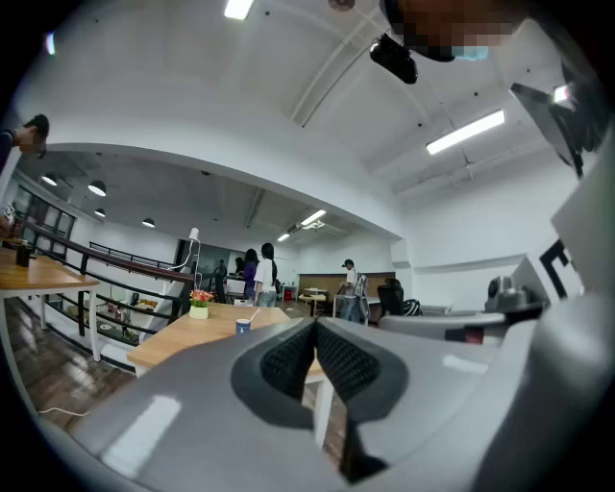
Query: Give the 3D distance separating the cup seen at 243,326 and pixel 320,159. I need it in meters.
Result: roughly 2.236 m
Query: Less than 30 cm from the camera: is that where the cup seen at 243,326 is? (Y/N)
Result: N
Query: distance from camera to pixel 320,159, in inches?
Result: roughly 79.0 in
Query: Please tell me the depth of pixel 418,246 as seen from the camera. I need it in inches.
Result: roughly 107.0 in
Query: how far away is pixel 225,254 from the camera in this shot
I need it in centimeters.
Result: roughly 542.6 cm
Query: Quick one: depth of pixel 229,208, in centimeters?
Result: roughly 478.7 cm
